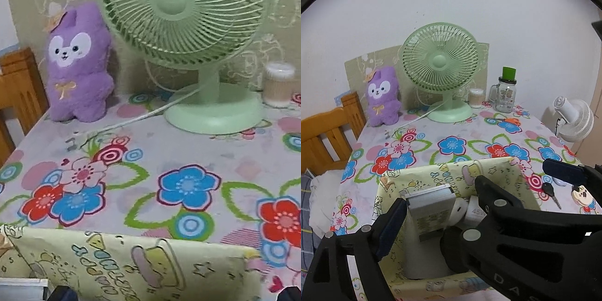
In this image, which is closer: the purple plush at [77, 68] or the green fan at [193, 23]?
green fan

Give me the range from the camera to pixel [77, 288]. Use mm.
223

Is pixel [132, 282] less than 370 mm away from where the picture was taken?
Yes

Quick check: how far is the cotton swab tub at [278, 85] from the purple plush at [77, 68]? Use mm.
352

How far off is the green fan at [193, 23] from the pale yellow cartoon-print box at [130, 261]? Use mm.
275

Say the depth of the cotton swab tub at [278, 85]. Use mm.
492

